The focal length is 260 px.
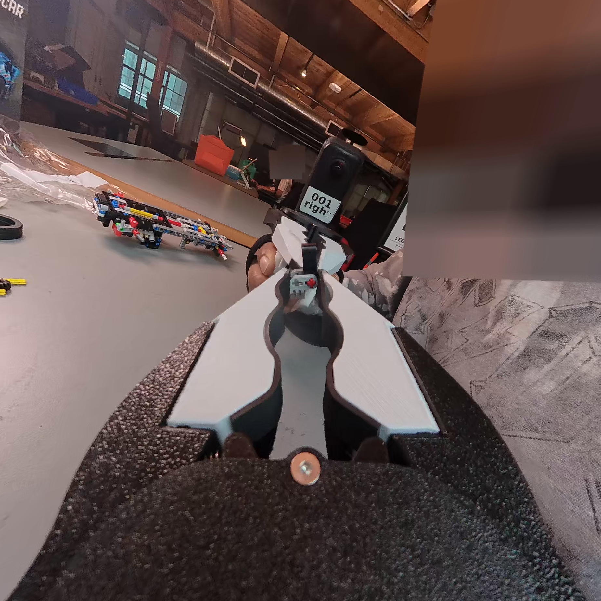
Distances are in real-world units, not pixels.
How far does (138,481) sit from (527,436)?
0.858 ft

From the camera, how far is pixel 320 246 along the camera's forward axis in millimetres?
200

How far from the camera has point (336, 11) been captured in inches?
120.63

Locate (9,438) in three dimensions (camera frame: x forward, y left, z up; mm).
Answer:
(149, 162, -76)

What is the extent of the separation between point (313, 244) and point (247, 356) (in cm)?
7.5

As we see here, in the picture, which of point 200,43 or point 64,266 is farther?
point 200,43

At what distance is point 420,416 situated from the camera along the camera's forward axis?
0.065 meters

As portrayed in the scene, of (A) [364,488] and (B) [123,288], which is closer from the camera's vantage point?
(A) [364,488]

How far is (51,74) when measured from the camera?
232.7 cm

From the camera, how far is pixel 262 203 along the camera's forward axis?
1.601m

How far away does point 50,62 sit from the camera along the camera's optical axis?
7.455ft

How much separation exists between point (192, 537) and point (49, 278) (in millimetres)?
339

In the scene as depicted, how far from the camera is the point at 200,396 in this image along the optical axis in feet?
0.231

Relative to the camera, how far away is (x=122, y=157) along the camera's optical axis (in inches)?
33.64

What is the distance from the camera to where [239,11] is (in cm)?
458.0

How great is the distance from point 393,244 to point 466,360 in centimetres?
63.3

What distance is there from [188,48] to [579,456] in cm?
713.2

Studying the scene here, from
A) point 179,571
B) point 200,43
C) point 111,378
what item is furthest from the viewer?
point 200,43

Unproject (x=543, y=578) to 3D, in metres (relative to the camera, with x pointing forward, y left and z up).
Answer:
(0.042, -0.039, -0.044)

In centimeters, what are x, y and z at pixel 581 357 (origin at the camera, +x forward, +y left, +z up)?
(18.5, -20.3, -4.1)

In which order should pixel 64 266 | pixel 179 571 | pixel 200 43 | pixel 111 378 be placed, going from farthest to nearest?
1. pixel 200 43
2. pixel 64 266
3. pixel 111 378
4. pixel 179 571

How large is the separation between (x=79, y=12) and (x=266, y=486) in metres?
5.561
